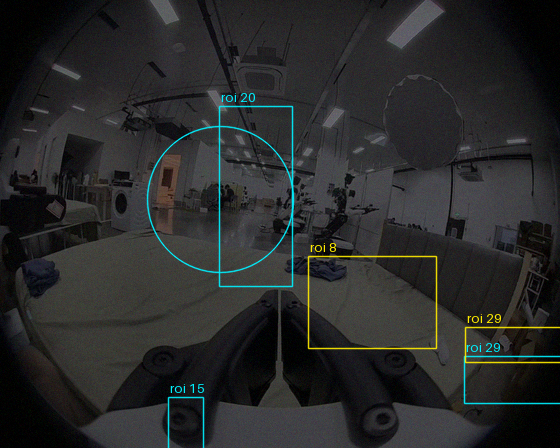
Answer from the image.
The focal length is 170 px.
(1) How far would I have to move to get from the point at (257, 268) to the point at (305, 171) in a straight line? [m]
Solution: 7.60 metres
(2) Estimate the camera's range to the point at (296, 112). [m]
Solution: 6.39 metres
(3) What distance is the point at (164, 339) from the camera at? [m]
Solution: 0.26 metres
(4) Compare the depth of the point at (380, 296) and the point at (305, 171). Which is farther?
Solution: The point at (305, 171)
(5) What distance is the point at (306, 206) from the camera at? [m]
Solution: 4.42 metres
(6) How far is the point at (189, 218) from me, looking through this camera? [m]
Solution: 4.44 metres
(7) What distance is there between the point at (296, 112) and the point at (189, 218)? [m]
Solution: 6.27 metres
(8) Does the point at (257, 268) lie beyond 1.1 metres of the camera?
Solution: No
